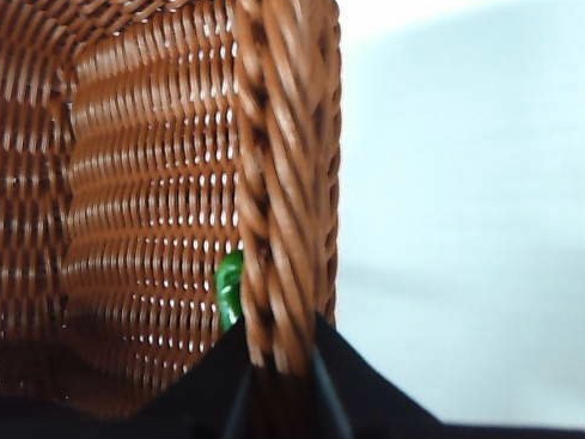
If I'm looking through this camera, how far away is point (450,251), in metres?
0.290 metres.
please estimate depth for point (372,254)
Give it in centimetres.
31.6 centimetres.
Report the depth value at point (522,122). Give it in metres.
0.288 metres.
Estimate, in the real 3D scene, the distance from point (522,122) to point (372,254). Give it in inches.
4.2 inches.
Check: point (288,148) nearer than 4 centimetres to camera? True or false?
False.
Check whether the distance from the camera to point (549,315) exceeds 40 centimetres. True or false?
False.
